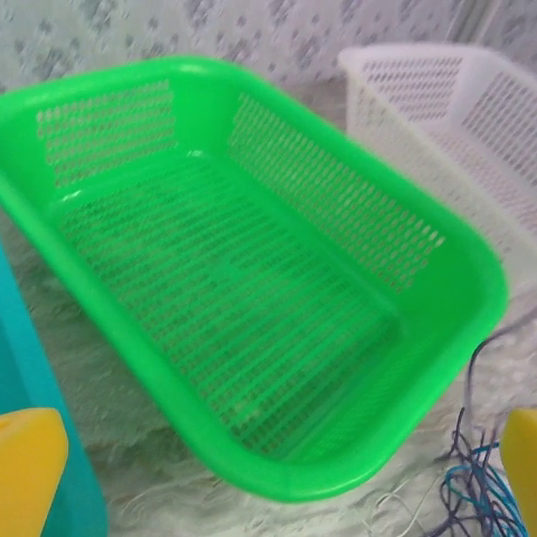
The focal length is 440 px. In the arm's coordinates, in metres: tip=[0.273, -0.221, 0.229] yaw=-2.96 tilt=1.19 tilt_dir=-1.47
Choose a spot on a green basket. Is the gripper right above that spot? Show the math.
Green basket: pixel (289, 295)
Where the gripper would land: below the image
Offset right in the image ≈ 0.044 m
Offset up in the image ≈ 0.203 m
Image right, in the arm's axes = (cos(yaw), sin(yaw)) = (cos(-2.96), sin(-2.96)) = (-0.984, -0.181)
Image up, in the arm's axes = (-sin(yaw), cos(yaw)) = (0.181, -0.984)
Move = offset right * image right + offset up * image up = 0.044 * (-0.984, -0.181) + 0.203 * (0.181, -0.984) = (-0.007, -0.208) m
New position = tip + move = (0.273, -0.221) + (-0.007, -0.208) = (0.266, -0.429) m
Length of the move = sqrt((-0.007)^2 + (-0.208)^2) = 0.208 m
Lined up (within 0.02 m)? 0.208 >= 0.02, so no
